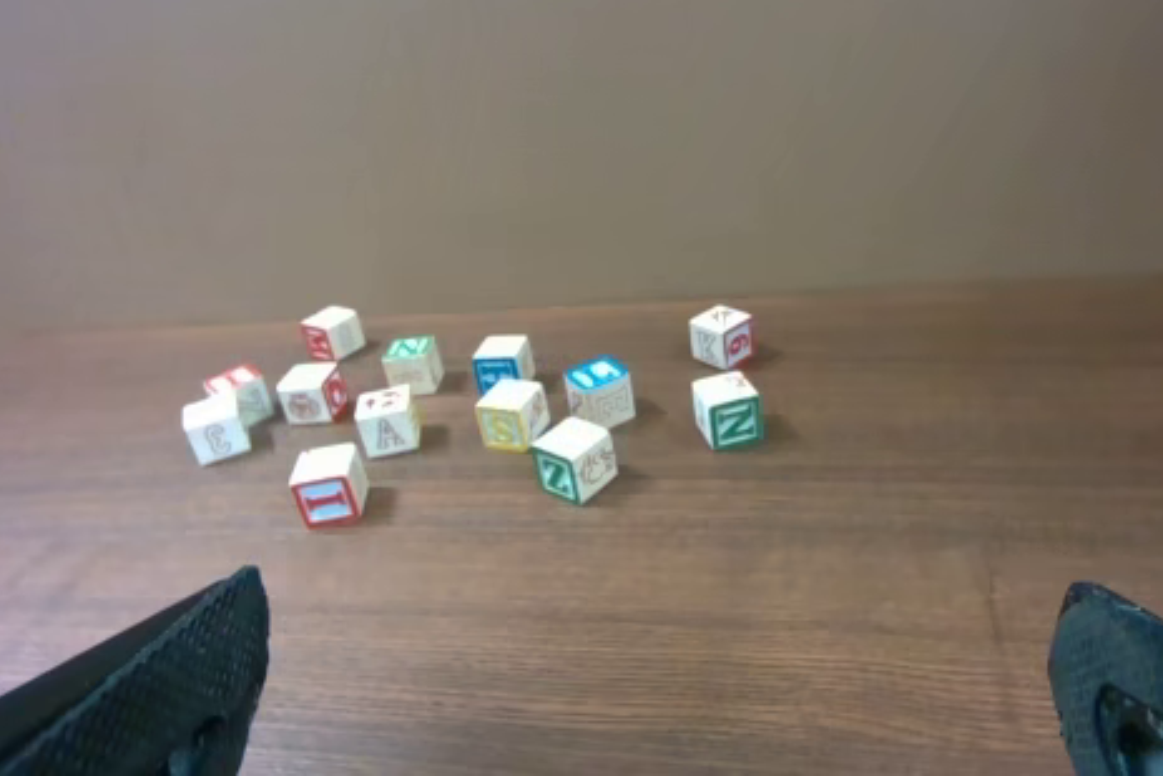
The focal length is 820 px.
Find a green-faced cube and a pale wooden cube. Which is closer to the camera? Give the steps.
Green-faced cube: at (727, 398), depth ≈ 44.3 cm
Pale wooden cube: at (722, 327), depth ≈ 52.1 cm
Compare the depths: 44.3 < 52.1
Closer to the camera: green-faced cube
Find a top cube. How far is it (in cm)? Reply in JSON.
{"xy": [330, 332], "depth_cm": 60.2}
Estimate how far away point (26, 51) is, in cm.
62.8
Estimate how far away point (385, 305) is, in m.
0.690
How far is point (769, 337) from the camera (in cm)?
56.7
